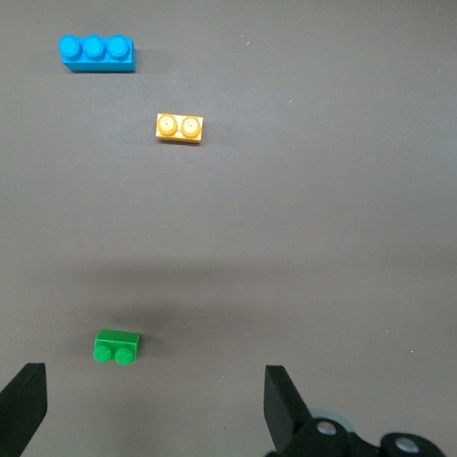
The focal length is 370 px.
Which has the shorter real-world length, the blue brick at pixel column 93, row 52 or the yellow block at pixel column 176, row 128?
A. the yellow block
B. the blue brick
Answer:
A. the yellow block
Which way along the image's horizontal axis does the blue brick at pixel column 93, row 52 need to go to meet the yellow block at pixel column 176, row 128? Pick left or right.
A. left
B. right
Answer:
B. right
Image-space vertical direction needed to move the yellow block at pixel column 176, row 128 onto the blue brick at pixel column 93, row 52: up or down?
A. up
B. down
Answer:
A. up
